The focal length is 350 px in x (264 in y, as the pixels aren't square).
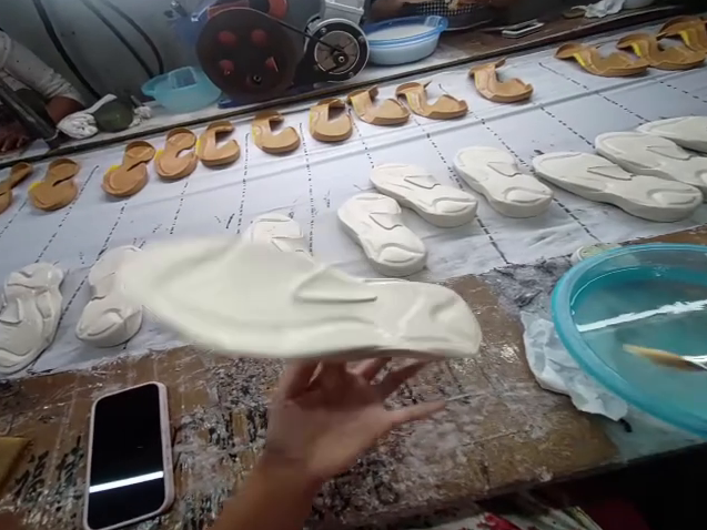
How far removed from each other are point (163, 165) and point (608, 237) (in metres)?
0.885

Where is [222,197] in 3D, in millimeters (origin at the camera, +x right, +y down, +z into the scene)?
(-260, -175, 700)

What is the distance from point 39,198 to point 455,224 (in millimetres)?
907

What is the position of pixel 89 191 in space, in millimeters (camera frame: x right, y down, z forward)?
(-604, -222, 798)

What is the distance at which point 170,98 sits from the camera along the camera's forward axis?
995 millimetres

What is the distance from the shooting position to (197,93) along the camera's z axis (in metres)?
0.993

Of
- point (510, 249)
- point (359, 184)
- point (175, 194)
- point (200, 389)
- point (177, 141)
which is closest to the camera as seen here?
point (200, 389)

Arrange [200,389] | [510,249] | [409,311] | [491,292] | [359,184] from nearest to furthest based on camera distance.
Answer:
[409,311] → [200,389] → [491,292] → [510,249] → [359,184]

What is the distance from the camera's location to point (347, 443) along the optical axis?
231 millimetres

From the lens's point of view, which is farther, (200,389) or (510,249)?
(510,249)

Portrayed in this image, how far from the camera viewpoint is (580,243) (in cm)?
49.9

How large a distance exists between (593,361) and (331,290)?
22.0 cm

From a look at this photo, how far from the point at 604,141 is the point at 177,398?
0.817 meters

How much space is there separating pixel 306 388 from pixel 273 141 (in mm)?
769

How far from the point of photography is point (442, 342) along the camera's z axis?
23.5 centimetres

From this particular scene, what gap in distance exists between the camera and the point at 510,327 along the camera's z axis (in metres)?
0.380

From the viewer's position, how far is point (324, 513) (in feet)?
0.905

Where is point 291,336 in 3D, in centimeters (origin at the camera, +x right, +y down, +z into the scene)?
(-3.5, 5.4, 19.8)

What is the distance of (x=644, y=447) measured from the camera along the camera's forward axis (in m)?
0.291

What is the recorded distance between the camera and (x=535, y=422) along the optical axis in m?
0.309

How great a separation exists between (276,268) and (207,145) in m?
0.792

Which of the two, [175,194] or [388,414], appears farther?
[175,194]

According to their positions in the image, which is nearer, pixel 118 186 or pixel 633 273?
pixel 633 273
